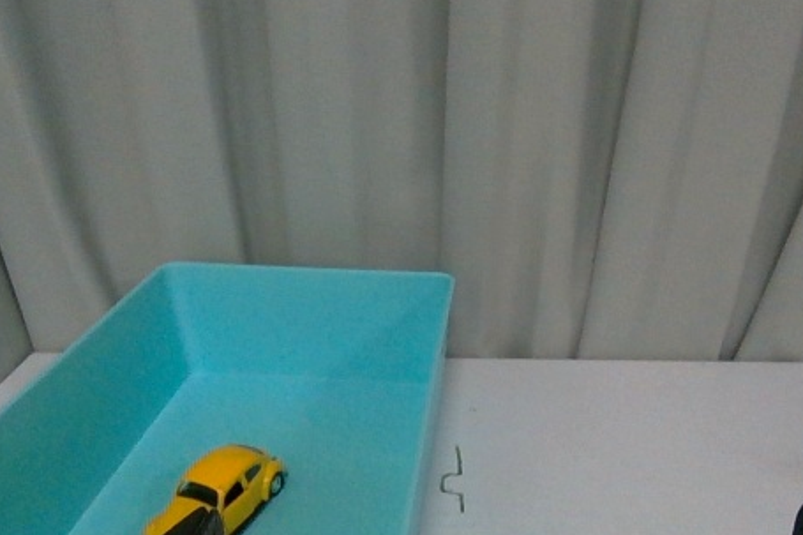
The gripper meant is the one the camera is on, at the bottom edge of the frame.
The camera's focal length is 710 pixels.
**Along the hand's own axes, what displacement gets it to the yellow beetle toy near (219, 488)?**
Left: 13.2 cm, down: 19.5 cm, forward: 23.9 cm.

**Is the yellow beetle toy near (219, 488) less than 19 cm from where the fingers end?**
Nope.

